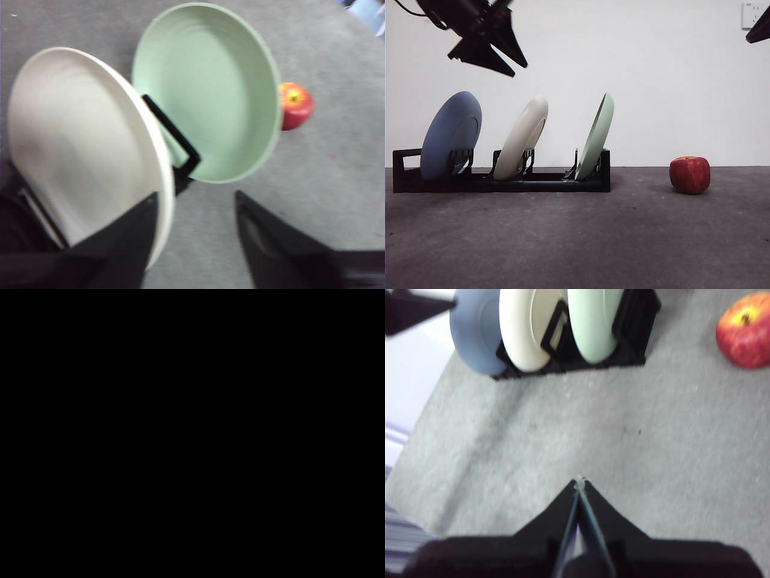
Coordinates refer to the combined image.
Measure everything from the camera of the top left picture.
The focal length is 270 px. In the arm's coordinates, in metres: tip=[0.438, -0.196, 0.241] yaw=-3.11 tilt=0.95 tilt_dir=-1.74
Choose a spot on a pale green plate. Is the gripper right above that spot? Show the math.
Pale green plate: pixel (208, 90)
Spot straight below the gripper: (171, 234)
Gap right in the image ~ 0.042 m
Gap up in the image ~ 0.175 m
Image right, in the arm's axes = (cos(yaw), sin(yaw)) = (cos(-3.11), sin(-3.11)) = (-1.000, -0.032)
Image up, in the arm's axes = (-sin(yaw), cos(yaw)) = (0.032, -1.000)
Move = gap right * image right + gap up * image up = 0.042 * (-1.000, -0.032) + 0.175 * (0.032, -1.000) = (-0.036, -0.176) m
New position = tip + move = (0.438, -0.196) + (-0.036, -0.176) = (0.402, -0.372) m
Length of the move = sqrt((-0.036)**2 + (-0.176)**2) = 0.180 m
Lined up (within 0.02 m)? 0.180 >= 0.02, so no
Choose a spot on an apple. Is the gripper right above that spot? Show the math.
Apple: pixel (296, 106)
Spot straight below the gripper: (171, 234)
Gap right in the image ~ 0.202 m
Gap up in the image ~ 0.231 m
Image right, in the arm's axes = (cos(yaw), sin(yaw)) = (cos(-3.11), sin(-3.11)) = (-1.000, -0.032)
Image up, in the arm's axes = (-sin(yaw), cos(yaw)) = (0.032, -1.000)
Move = gap right * image right + gap up * image up = 0.202 * (-1.000, -0.032) + 0.231 * (0.032, -1.000) = (-0.195, -0.237) m
New position = tip + move = (0.438, -0.196) + (-0.195, -0.237) = (0.243, -0.433) m
Length of the move = sqrt((-0.195)**2 + (-0.237)**2) = 0.307 m
Lined up (within 0.02 m)? 0.307 >= 0.02, so no
